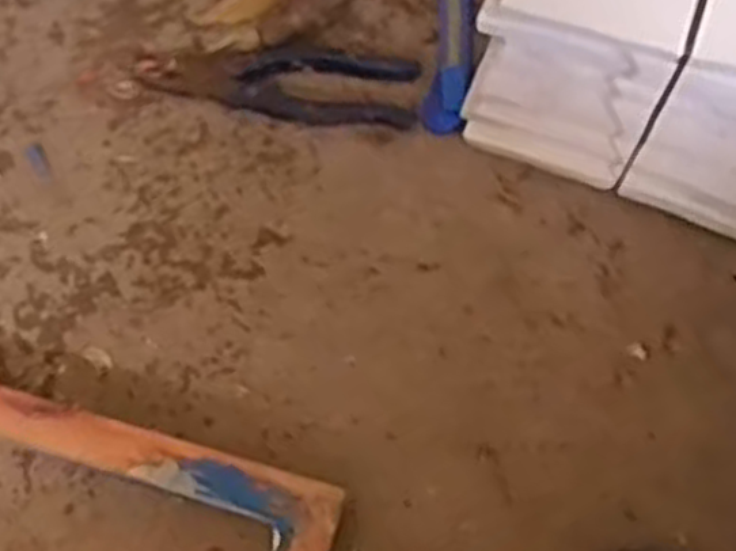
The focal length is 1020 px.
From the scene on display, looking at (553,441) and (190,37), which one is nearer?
(553,441)

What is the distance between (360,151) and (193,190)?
0.378 ft

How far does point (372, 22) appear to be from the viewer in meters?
0.728

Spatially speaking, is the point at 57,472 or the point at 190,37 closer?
the point at 57,472

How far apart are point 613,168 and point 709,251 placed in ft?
0.265

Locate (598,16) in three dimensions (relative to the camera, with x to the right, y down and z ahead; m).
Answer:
(0.127, -0.143, 0.595)

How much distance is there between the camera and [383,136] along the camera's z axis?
2.291 ft

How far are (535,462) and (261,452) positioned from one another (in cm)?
17.0

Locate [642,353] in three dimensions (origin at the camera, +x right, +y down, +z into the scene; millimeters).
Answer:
(172, 50, 653)

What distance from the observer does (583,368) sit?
650 millimetres

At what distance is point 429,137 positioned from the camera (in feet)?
2.285

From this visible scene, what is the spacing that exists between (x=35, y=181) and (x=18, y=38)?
108 millimetres

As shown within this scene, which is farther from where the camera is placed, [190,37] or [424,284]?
[190,37]

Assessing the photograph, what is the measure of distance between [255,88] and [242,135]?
0.105 ft

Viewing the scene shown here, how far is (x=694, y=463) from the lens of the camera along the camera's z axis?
0.635m

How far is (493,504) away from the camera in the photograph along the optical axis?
62.0 centimetres

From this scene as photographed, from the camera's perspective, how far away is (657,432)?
0.640 meters

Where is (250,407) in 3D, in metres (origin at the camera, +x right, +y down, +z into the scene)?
(-0.074, 0.084, 0.636)

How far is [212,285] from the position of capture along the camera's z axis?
2.183 feet

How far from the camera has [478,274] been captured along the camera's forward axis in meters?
0.665

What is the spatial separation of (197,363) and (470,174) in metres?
0.218
